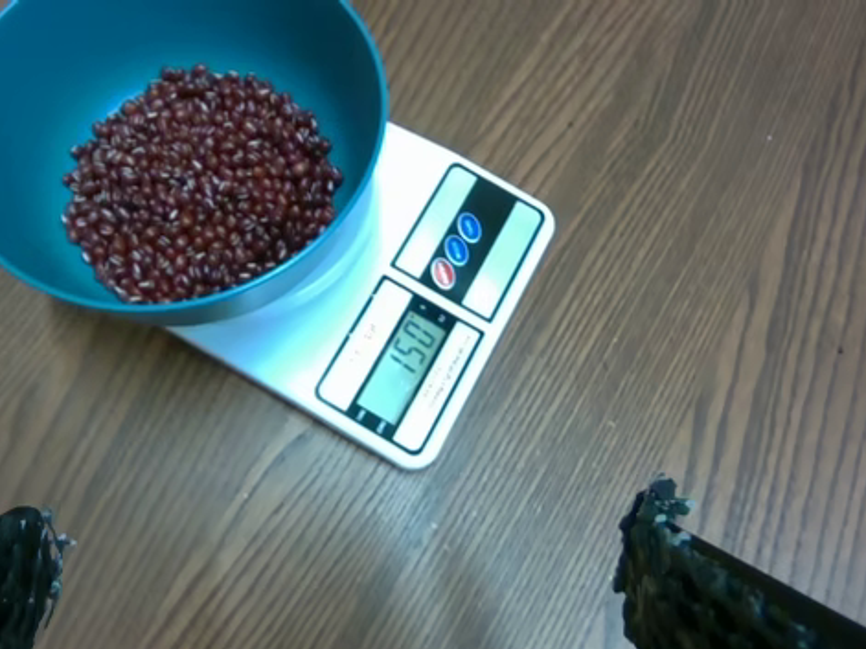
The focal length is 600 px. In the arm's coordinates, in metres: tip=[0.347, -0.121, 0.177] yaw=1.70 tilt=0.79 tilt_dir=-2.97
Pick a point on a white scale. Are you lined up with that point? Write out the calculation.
White scale: at (368, 346)
Going straight down, the gripper lands at: (356, 542)
Gap right in the picture ~ 0.005 m
Gap up in the picture ~ 0.087 m
Picture right, in the arm's axes = (cos(yaw), sin(yaw)) = (cos(1.70), sin(1.70)) = (-0.129, 0.992)
Picture up, in the arm's axes = (-sin(yaw), cos(yaw)) = (-0.992, -0.129)
Move = gap right * picture right + gap up * picture up = 0.005 * (-0.129, 0.992) + 0.087 * (-0.992, -0.129) = (-0.087, -0.006) m
Target = tip + move = (0.347, -0.121) + (-0.087, -0.006) = (0.260, -0.127) m
Distance to move = sqrt((-0.087)**2 + (-0.006)**2) = 0.087 m
Lined up (within 0.02 m)? 0.087 >= 0.02, so no
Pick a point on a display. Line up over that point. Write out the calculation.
Display: at (405, 361)
Going straight down, the gripper lands at: (356, 542)
Gap right in the picture ~ 0.022 m
Gap up in the picture ~ 0.080 m
Picture right, in the arm's axes = (cos(yaw), sin(yaw)) = (cos(1.70), sin(1.70)) = (-0.129, 0.992)
Picture up, in the arm's axes = (-sin(yaw), cos(yaw)) = (-0.992, -0.129)
Move = gap right * picture right + gap up * picture up = 0.022 * (-0.129, 0.992) + 0.080 * (-0.992, -0.129) = (-0.082, 0.012) m
Target = tip + move = (0.347, -0.121) + (-0.082, 0.012) = (0.265, -0.109) m
Distance to move = sqrt((-0.082)**2 + 0.012**2) = 0.083 m
Lined up before moving (within 0.02 m)? 0.083 >= 0.02, so no
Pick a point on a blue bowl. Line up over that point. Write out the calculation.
Blue bowl: at (67, 56)
Going straight down, the gripper lands at: (356, 542)
Gap right in the picture ~ -0.129 m
Gap up in the picture ~ 0.202 m
Picture right, in the arm's axes = (cos(yaw), sin(yaw)) = (cos(1.70), sin(1.70)) = (-0.129, 0.992)
Picture up, in the arm's axes = (-sin(yaw), cos(yaw)) = (-0.992, -0.129)
Move = gap right * picture right + gap up * picture up = -0.129 * (-0.129, 0.992) + 0.202 * (-0.992, -0.129) = (-0.184, -0.154) m
Target = tip + move = (0.347, -0.121) + (-0.184, -0.154) = (0.163, -0.275) m
Distance to move = sqrt((-0.184)**2 + (-0.154)**2) = 0.240 m
Lined up before moving (within 0.02 m)? 0.240 >= 0.02, so no
